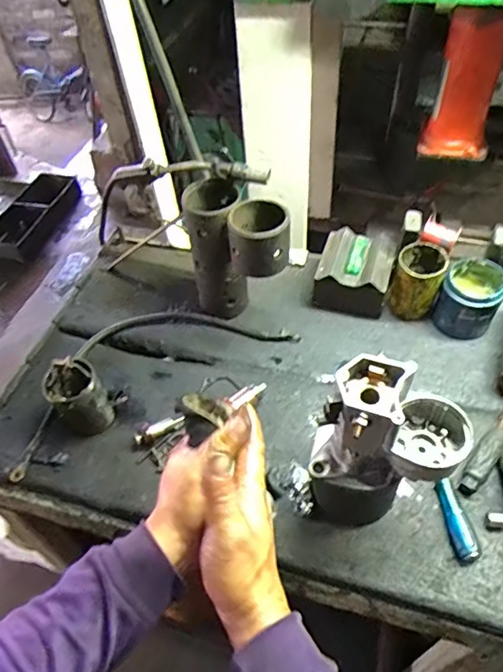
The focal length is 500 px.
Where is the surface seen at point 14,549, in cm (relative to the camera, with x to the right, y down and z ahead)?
(-58.5, 52.8, 120.7)

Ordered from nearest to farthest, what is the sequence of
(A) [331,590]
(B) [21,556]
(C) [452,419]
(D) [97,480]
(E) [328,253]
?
(C) [452,419]
(A) [331,590]
(D) [97,480]
(E) [328,253]
(B) [21,556]

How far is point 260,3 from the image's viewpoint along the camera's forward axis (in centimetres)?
79.8

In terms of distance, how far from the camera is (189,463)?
41.8 cm

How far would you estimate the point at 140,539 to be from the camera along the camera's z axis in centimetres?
40.2

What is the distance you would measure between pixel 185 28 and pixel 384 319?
2.29 m

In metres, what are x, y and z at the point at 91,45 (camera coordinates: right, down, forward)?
(-0.687, -1.245, 2.159)

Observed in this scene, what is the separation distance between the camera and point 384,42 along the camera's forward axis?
249.2 cm

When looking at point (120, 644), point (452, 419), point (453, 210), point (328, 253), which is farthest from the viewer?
point (453, 210)

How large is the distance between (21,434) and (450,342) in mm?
720

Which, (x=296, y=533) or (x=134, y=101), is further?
(x=134, y=101)

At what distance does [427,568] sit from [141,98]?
77.9cm

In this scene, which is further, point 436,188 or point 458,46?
point 436,188

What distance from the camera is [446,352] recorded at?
0.82 meters

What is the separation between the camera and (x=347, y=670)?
120.7 centimetres

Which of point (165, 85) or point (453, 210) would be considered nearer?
point (165, 85)

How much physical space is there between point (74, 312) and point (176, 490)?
63.1 cm

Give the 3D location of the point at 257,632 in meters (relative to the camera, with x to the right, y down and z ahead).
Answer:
(0.004, 0.205, 0.337)

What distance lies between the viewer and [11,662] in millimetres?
356

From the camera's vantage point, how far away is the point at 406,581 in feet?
1.99

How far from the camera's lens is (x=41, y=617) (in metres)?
0.37

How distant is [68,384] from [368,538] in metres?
0.48

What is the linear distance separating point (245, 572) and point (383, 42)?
2.76 meters
